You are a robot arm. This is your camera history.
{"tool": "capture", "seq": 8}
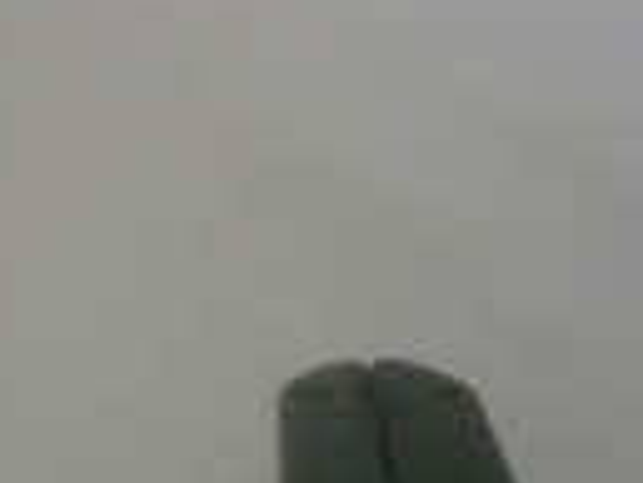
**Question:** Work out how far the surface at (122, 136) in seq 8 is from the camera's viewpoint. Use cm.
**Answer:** about 18.9 cm

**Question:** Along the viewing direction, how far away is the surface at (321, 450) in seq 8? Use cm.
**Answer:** about 9.6 cm

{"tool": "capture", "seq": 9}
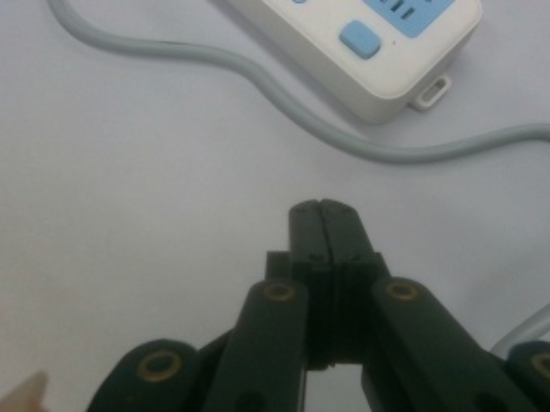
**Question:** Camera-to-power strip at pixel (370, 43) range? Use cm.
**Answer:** about 16.5 cm

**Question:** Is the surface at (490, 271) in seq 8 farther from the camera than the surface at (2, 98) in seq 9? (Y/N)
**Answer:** N

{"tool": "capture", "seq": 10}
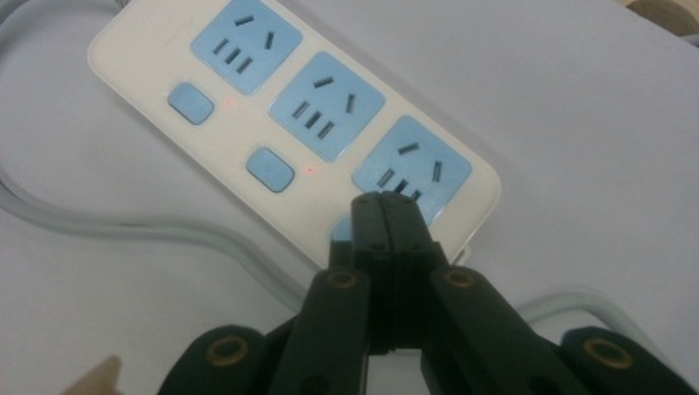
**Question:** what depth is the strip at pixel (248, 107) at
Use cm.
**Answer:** about 14.0 cm

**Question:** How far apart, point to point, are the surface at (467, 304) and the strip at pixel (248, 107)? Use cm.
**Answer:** about 11.1 cm

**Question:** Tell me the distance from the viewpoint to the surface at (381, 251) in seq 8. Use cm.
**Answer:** about 17.7 cm

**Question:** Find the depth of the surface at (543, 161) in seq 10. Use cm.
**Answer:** about 16.8 cm

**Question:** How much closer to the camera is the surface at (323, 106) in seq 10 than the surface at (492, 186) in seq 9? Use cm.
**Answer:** 4.0 cm

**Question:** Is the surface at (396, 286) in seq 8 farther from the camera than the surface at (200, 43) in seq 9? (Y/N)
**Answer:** N

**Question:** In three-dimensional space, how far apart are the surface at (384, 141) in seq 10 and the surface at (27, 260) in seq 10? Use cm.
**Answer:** about 16.8 cm

